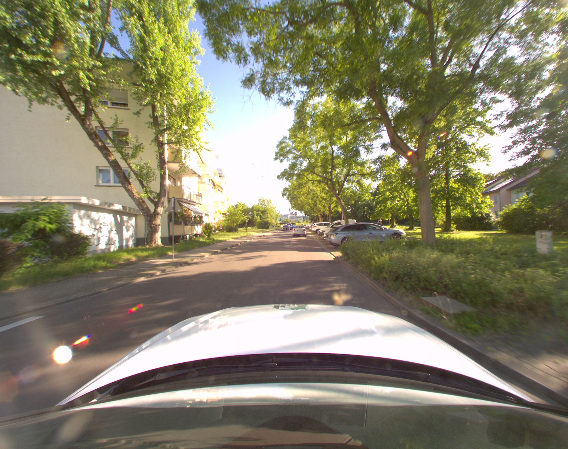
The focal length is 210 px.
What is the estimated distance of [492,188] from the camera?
137 ft

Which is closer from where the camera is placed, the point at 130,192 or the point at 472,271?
the point at 472,271

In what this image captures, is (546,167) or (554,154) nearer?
(554,154)

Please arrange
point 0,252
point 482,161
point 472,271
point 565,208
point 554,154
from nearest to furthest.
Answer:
point 472,271 → point 0,252 → point 554,154 → point 565,208 → point 482,161

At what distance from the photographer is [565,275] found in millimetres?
3704

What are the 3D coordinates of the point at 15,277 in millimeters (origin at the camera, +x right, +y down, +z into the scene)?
(-7379, 1459, 5749)

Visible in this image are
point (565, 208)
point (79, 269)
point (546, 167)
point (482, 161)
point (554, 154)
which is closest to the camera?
point (79, 269)

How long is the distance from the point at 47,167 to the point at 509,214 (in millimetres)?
35326

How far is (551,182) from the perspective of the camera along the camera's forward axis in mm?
9728

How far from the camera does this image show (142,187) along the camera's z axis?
1355 cm

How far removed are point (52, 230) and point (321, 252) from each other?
1138cm

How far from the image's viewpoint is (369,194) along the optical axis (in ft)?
221

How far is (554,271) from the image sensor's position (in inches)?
159

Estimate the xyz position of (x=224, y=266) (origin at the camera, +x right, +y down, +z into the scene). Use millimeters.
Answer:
(-2522, 1708, 8484)

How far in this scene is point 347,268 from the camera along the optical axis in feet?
25.8

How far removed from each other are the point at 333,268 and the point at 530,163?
11.6m

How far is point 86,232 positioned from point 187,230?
6998 mm

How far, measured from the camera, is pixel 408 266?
5.05 metres

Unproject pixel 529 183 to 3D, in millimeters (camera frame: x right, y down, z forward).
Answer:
(13909, -2274, 12254)

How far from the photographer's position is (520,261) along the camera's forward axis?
512cm

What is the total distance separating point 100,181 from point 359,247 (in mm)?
18087

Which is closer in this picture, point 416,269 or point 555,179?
point 416,269

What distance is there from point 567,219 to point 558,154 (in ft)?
33.5
